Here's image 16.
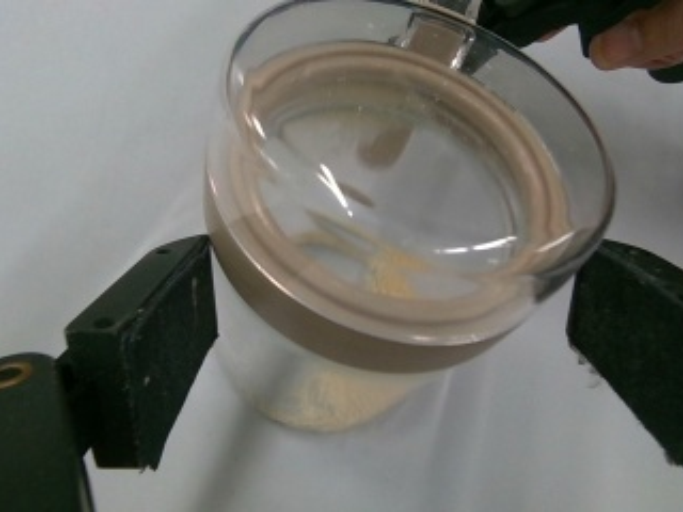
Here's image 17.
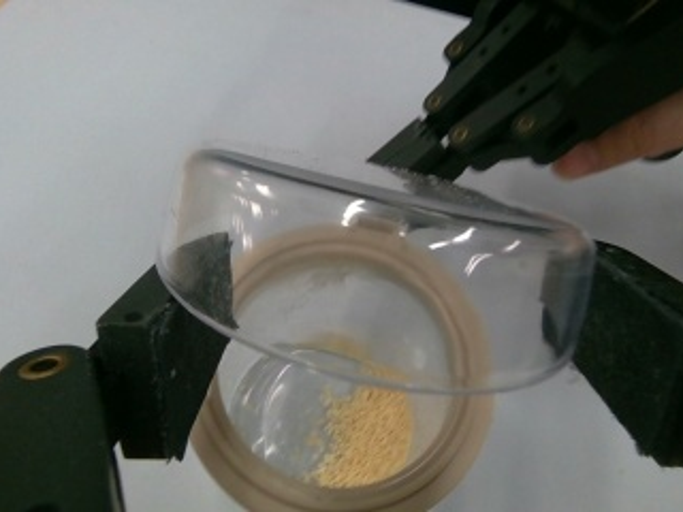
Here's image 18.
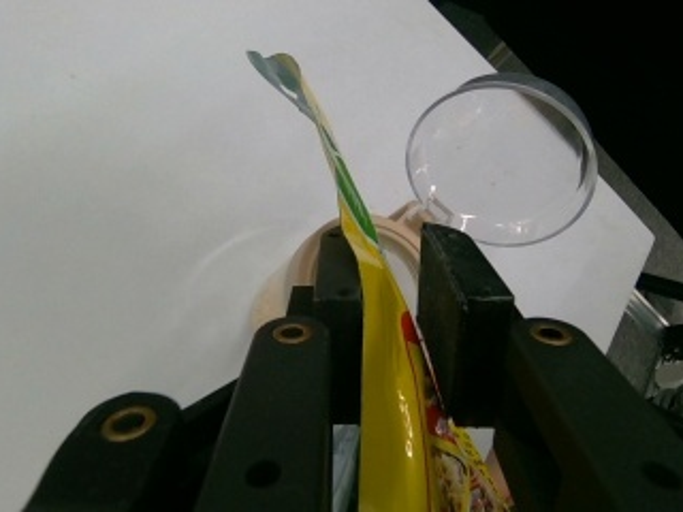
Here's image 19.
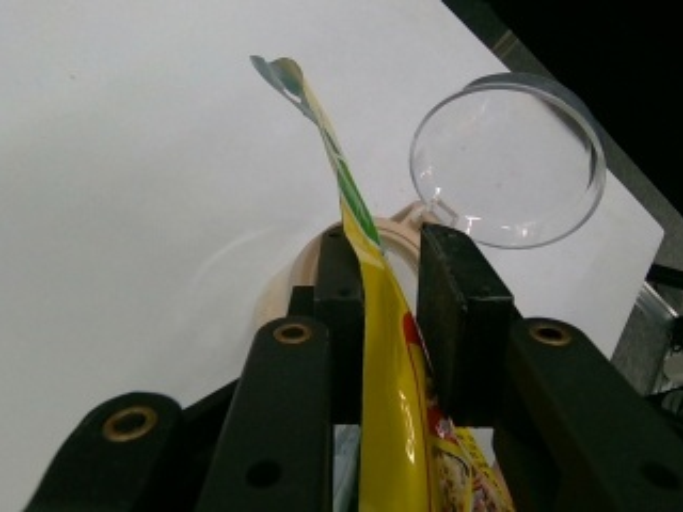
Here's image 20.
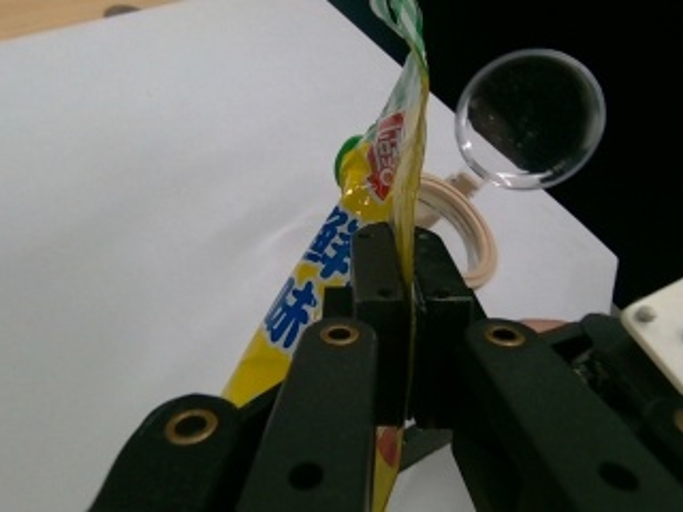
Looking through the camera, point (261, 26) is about 0.450 m away.
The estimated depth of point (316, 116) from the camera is 0.417 m.
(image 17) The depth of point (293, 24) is 0.327 m.
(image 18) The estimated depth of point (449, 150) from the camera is 0.208 m.
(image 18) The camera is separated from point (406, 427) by 0.082 m.
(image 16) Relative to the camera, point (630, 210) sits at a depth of 0.245 m.
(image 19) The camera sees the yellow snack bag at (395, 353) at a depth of 0.087 m.
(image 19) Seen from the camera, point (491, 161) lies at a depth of 0.203 m.
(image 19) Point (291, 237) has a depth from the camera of 0.311 m.
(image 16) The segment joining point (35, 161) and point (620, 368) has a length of 0.209 m.
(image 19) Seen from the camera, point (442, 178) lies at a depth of 0.213 m.
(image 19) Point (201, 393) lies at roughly 0.265 m from the camera.
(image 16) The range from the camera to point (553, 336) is 0.198 m.
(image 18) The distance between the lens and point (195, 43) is 0.327 m.
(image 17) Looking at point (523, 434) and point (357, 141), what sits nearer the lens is point (523, 434).
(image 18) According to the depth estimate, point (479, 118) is 0.194 m from the camera.
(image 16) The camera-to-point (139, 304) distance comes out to 0.073 m.
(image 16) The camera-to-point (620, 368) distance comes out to 0.082 m.
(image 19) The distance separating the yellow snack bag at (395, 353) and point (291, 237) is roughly 0.230 m.
